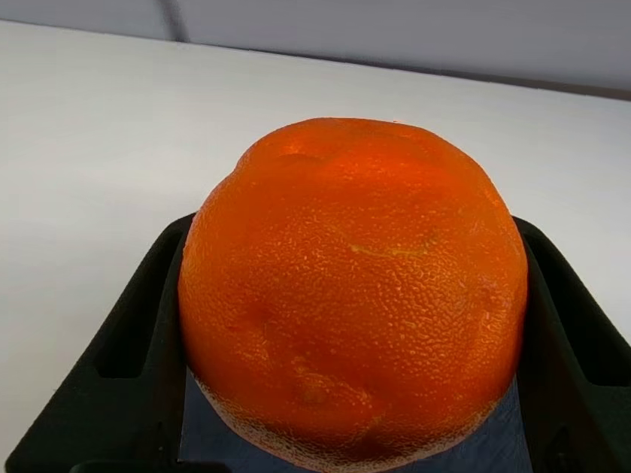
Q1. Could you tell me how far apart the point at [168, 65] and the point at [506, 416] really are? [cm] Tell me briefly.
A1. Going straight from the point at [168, 65] to the point at [506, 416] covers 21.8 cm.

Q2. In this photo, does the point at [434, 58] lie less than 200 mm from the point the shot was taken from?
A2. No

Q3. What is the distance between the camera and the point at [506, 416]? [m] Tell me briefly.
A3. The point at [506, 416] has a depth from the camera of 0.198 m.

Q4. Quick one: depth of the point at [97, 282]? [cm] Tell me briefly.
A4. The point at [97, 282] has a depth from the camera of 21.3 cm.

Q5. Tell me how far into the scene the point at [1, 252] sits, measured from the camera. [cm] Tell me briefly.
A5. The distance between the lens and the point at [1, 252] is 21.1 cm.

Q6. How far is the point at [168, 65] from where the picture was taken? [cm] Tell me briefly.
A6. The distance from the camera to the point at [168, 65] is 23.2 cm.

